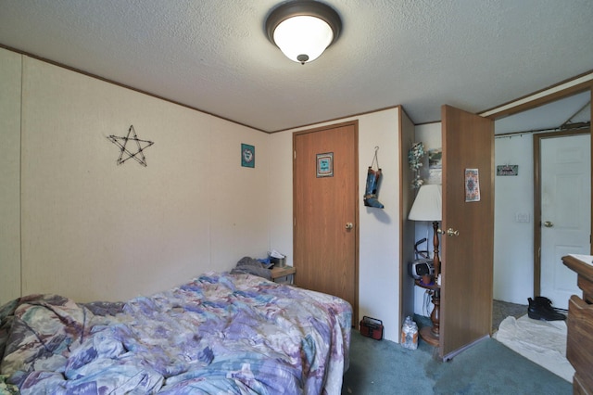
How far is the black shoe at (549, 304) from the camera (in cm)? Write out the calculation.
Edges: (534, 298), (567, 309)
True size across the view ≈ 40.4 cm
Size in pixels = √((567 - 534)² + (309 - 298)²) = 35 px
Focal length ≈ 230 px
Distance = focal length · true size / size in pixels = 230 · 40.4 / 35 = 265.5 cm
